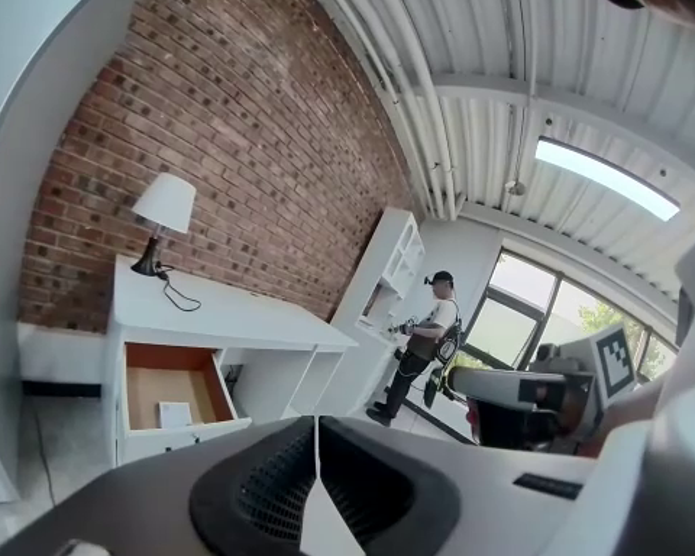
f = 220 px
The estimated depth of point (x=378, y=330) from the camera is 8.2 feet.
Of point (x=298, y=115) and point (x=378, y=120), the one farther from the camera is point (x=378, y=120).
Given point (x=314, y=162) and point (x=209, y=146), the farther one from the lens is point (x=314, y=162).
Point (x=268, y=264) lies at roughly 4.4 feet from the camera.
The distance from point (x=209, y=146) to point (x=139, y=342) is 2.9 feet.
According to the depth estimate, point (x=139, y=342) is 1.3 feet from the camera.
